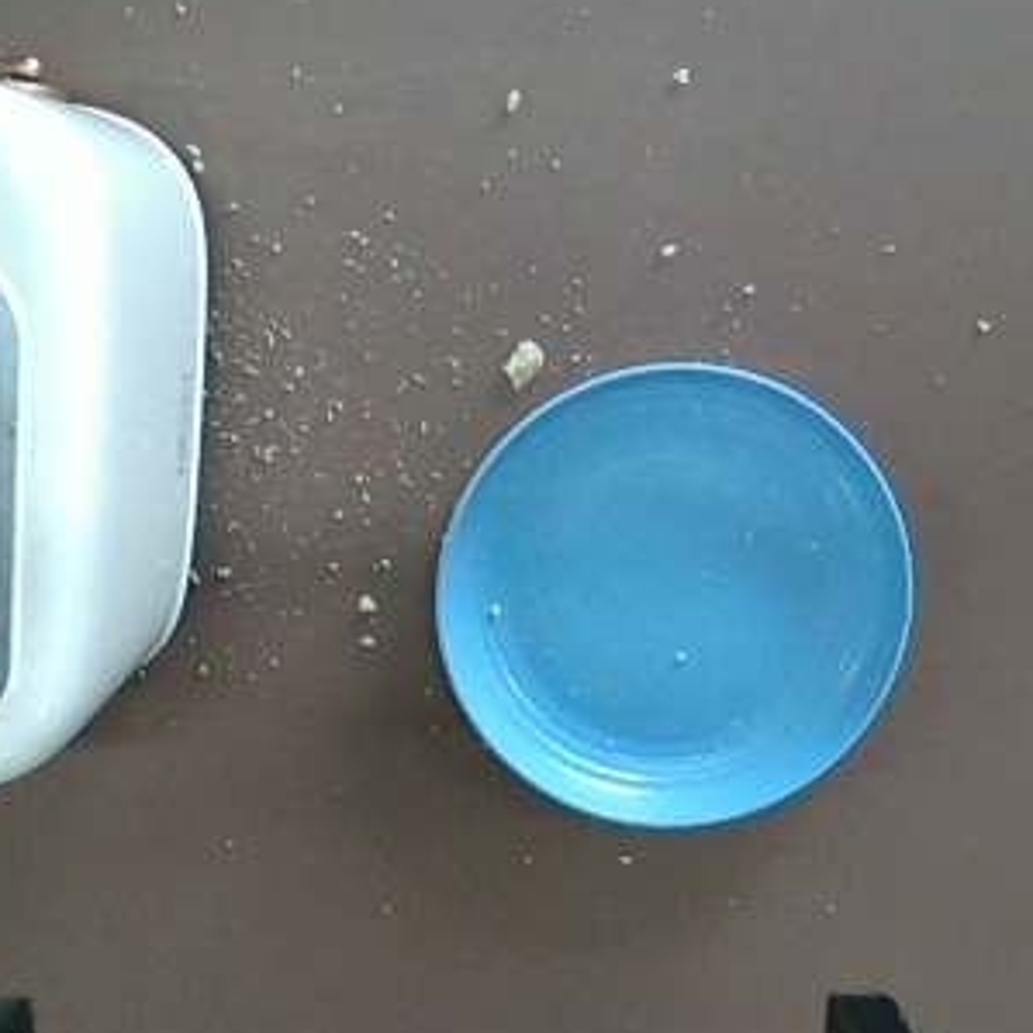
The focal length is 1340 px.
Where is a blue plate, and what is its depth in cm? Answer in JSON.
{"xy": [671, 592], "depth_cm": 57.1}
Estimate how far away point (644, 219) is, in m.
0.546
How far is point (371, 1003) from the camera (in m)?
0.608
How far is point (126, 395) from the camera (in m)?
0.428
